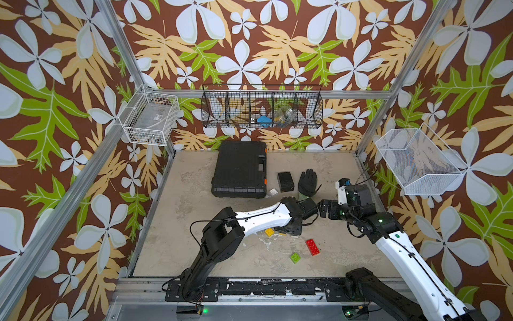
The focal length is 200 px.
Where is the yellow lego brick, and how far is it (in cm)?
(269, 232), 88.8 cm
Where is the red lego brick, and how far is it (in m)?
(313, 249), 0.845 m
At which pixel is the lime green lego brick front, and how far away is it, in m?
(295, 258), 0.819 m
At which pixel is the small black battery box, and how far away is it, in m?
(287, 184), 1.018 m
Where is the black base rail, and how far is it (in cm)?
(332, 289), 75.2 cm
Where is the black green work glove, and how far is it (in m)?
(307, 181), 1.071 m
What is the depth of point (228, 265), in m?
0.819
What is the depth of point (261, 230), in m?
0.556
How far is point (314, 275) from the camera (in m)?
0.797
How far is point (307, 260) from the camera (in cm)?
83.4
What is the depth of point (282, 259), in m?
0.834
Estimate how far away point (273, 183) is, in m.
1.087
